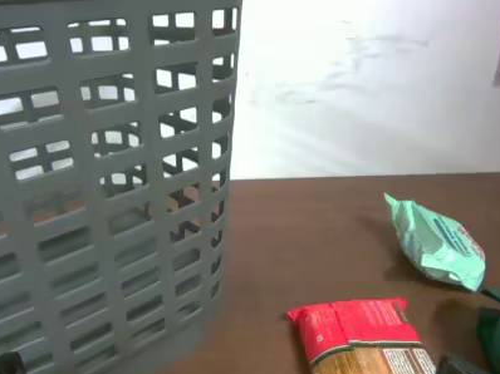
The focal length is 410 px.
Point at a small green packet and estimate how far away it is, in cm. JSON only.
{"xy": [436, 241], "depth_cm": 36.9}
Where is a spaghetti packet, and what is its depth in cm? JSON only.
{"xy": [378, 369], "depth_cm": 25.7}
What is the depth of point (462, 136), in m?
0.586
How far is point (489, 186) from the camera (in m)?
0.567
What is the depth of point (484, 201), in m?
0.526
